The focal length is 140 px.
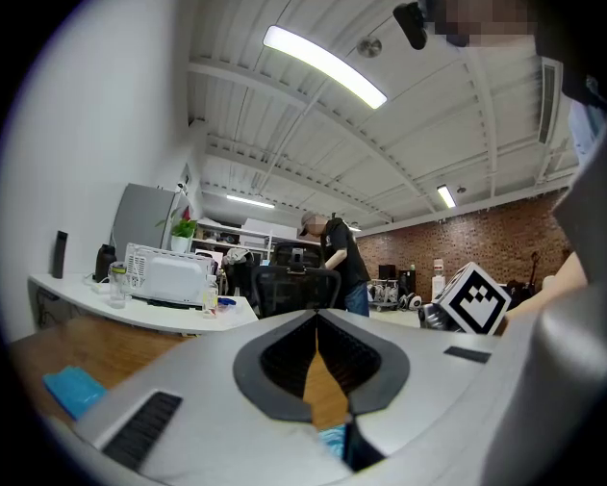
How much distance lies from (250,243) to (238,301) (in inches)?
137.50

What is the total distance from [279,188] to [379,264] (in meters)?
3.960

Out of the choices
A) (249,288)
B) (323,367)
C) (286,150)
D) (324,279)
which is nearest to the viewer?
(323,367)

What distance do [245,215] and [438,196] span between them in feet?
17.465

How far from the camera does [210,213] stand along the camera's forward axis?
391.1cm

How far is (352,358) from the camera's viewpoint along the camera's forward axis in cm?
6.5

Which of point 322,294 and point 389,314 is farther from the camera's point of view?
point 389,314

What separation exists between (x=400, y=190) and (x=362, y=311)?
3.078 m

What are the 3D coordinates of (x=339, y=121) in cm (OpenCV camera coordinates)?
(42.0, -149.8, 143.0)

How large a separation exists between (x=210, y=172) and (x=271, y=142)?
1781mm

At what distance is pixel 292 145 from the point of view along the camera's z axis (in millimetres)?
2079

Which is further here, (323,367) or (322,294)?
(322,294)

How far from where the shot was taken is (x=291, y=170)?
2724 mm

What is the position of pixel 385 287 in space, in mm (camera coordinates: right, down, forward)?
(2257, 1255, 3612)

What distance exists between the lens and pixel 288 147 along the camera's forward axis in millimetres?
2129

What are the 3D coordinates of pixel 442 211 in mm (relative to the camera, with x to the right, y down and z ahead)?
(3811, -854, 2968)

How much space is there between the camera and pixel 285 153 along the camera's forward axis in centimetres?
226.5

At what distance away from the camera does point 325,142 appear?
195.9 centimetres

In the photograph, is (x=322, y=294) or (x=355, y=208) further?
(x=355, y=208)

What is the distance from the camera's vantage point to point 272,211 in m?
4.236

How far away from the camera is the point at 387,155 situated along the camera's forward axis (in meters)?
1.919

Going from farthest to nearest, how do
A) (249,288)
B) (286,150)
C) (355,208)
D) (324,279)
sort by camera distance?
(355,208)
(286,150)
(249,288)
(324,279)

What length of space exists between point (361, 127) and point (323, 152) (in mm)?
752
